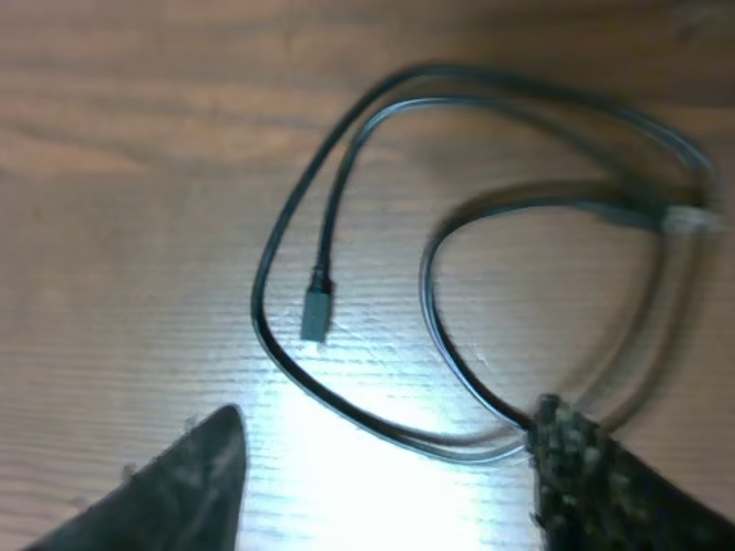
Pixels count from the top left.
Query: Measured from the camera, is the surface at (187,499) farther than the surface at (115,481)? Answer in JSON.
Result: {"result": false}
Query: How far away from the viewer does the surface at (368,89) sit in mm? Roughly is fine. Answer in JSON.
Result: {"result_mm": 189}
Query: What is the distance between the surface at (46,377) and the surface at (368,89), measured point to point in mm? Roughly is fine. Answer in JSON.
Result: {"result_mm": 196}
